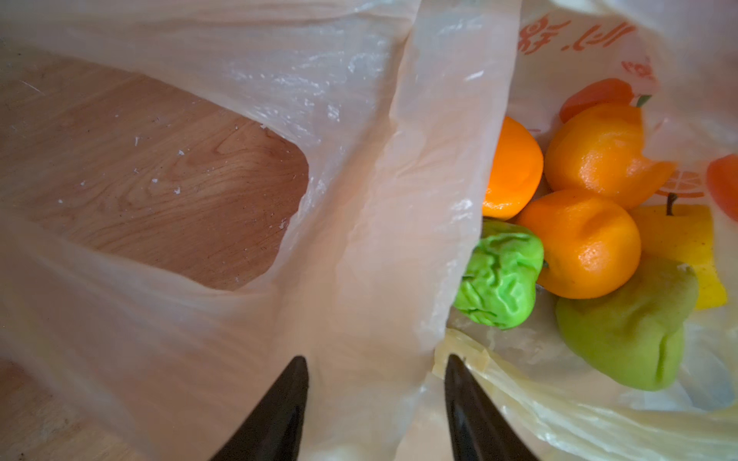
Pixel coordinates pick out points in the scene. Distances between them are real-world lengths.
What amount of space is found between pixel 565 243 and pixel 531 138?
0.239 feet

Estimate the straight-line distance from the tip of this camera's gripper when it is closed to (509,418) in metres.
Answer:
0.120

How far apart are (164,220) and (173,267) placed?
0.034 meters

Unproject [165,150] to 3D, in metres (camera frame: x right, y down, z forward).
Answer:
(-0.161, -0.051, 0.198)

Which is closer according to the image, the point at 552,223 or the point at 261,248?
the point at 552,223

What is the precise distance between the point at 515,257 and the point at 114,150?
0.291 m

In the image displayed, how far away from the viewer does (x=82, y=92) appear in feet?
0.637

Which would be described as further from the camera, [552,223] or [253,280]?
[253,280]

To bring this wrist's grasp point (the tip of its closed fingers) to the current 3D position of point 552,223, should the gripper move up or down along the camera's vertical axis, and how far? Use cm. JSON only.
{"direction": "up", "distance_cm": 5.0}

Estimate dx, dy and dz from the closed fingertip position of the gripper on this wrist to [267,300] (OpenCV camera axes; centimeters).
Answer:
(-8.2, 0.5, 10.4)

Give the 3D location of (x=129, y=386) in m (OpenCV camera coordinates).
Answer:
(-0.174, 0.109, 0.183)

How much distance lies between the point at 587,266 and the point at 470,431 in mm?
148

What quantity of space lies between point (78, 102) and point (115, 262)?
0.116m

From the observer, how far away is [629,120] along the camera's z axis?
17.7 centimetres

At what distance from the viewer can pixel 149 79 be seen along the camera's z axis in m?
0.201

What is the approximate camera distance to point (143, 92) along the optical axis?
199mm

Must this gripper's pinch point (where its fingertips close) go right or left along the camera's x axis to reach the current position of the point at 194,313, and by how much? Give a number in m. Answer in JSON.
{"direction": "left", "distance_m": 0.133}

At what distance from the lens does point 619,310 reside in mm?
173

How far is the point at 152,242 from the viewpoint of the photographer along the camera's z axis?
19.2cm

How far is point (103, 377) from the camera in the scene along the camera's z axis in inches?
7.16

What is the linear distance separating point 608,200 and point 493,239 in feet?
0.283

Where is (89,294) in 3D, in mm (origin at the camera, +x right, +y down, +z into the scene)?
(-204, 48, 185)

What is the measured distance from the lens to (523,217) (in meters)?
0.189

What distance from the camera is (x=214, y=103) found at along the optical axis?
0.205 metres
